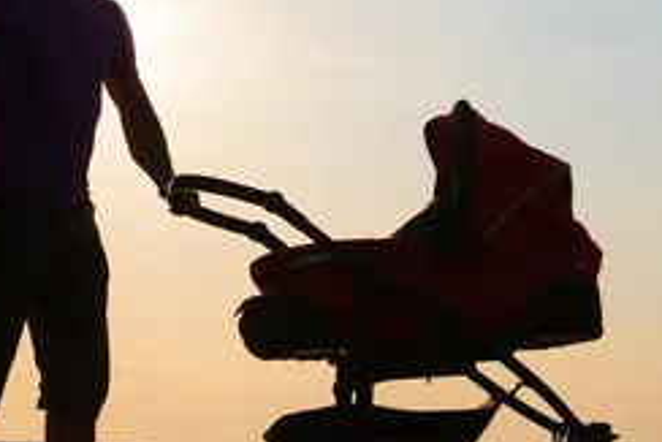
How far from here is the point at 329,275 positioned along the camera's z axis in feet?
25.9

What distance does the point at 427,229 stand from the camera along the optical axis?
7.98 m

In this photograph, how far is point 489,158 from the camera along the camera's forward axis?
7.94 m

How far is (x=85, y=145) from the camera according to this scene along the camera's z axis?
7.29 meters

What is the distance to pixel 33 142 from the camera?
7.14 m

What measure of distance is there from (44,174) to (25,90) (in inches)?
12.6

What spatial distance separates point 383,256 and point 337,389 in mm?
596

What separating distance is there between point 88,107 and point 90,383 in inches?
41.2

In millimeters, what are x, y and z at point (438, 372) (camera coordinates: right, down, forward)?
(439, 621, 8017)

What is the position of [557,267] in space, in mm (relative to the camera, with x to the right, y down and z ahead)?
(929, 189, 7993)

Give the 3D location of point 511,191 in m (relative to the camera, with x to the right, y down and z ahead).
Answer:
(0.74, -0.12, 7.97)

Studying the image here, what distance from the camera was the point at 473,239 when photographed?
26.0ft

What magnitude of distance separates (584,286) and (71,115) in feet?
7.35

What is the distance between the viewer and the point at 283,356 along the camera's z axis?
26.2 ft

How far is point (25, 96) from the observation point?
717cm

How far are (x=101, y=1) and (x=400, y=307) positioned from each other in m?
1.72

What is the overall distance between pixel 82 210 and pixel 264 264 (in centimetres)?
97

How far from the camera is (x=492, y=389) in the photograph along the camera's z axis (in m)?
8.10
